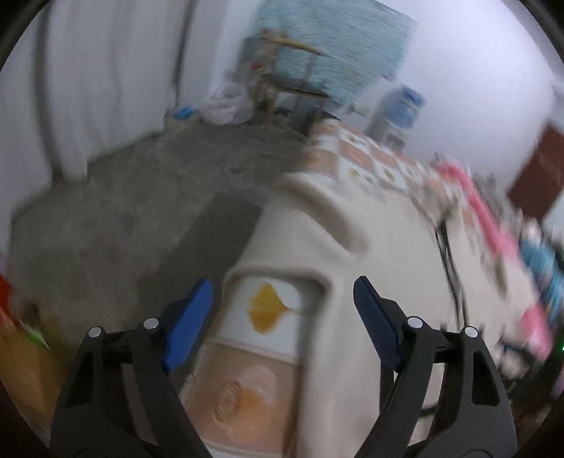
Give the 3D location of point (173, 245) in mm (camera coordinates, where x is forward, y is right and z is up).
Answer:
(740, -409, -77)

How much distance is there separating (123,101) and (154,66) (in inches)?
12.01

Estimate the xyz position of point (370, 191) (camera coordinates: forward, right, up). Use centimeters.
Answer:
(33.4, 14.6, 5.5)

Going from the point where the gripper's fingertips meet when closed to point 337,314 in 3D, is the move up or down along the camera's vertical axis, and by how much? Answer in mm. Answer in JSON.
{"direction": "down", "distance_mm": 51}

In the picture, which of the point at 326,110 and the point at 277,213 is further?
the point at 326,110

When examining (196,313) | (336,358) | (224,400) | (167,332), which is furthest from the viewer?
(336,358)

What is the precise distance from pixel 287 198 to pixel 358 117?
6.625ft

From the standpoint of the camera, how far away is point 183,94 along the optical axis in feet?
4.698

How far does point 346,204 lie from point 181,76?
1.821 metres

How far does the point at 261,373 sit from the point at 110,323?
0.658 m

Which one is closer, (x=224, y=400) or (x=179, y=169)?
(x=224, y=400)

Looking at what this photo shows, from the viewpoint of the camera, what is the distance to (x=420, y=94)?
1.386 meters

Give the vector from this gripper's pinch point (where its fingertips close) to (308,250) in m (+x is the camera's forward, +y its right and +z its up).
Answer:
(0.108, 0.029, 0.006)

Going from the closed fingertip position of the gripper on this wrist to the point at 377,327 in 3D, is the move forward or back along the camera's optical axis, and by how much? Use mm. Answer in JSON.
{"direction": "back", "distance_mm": 52}

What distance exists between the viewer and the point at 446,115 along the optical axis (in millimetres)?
1504

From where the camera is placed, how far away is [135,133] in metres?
1.041

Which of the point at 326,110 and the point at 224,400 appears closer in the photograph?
the point at 224,400

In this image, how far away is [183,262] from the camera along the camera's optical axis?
708mm

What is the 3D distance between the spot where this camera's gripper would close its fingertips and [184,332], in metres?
0.071

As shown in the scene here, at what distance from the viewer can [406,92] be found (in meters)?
1.434

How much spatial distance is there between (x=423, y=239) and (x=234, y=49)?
196.1 centimetres

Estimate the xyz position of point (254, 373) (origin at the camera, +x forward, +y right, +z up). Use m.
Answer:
(0.140, -0.022, -0.118)

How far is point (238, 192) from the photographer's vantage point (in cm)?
101.8

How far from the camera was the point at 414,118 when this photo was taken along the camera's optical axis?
156.4 centimetres

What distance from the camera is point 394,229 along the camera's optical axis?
29.9 centimetres

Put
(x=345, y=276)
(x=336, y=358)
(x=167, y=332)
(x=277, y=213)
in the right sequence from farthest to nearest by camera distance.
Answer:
1. (x=277, y=213)
2. (x=345, y=276)
3. (x=336, y=358)
4. (x=167, y=332)

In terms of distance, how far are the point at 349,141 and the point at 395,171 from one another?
0.472ft
